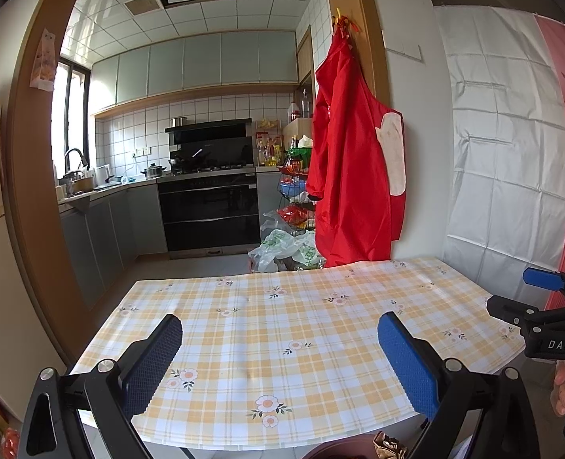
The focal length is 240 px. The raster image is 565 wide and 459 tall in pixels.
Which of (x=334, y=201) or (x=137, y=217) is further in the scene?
(x=137, y=217)

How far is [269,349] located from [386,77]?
0.912 m

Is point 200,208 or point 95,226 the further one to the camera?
point 200,208

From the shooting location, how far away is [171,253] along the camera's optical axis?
2159mm

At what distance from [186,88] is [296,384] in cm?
249.4

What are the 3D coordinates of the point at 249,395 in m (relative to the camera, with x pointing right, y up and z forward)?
(-0.059, -0.296, 0.360)

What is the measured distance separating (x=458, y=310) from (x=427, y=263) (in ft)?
1.037

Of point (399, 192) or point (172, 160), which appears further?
point (172, 160)

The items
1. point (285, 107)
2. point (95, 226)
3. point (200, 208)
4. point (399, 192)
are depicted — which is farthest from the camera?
point (285, 107)

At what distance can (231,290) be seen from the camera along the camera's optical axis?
72.5 cm

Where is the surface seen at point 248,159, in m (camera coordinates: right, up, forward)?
(-0.355, 0.736, 2.472)

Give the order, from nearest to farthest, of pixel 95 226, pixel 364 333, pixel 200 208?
pixel 364 333, pixel 95 226, pixel 200 208

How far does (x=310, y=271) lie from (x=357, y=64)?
0.769 metres

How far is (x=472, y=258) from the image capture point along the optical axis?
802mm

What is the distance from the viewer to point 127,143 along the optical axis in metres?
2.274

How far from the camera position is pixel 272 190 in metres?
2.124

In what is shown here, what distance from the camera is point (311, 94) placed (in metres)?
1.870

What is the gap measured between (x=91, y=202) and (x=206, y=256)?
1.181 meters

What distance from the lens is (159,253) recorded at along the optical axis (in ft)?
7.012

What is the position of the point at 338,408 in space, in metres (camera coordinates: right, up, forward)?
(0.097, -0.301, 0.325)

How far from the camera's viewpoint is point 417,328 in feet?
1.638

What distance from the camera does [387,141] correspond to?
0.722 meters

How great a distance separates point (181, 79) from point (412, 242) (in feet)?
7.852
